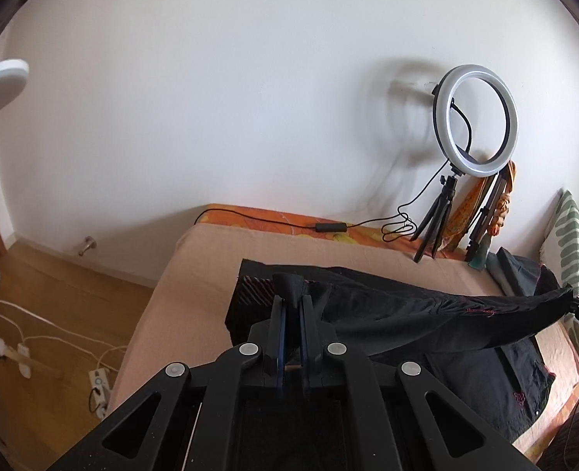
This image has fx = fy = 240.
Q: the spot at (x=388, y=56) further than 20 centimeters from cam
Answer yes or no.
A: yes
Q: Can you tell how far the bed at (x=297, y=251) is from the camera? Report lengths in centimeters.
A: around 44.1 centimeters
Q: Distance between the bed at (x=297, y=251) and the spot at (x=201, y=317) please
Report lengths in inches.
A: around 8.6 inches
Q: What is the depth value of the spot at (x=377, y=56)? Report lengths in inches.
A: around 14.2 inches
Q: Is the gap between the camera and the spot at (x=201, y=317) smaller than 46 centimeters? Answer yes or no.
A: yes
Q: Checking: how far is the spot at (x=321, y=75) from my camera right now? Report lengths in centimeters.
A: around 39.5 centimeters
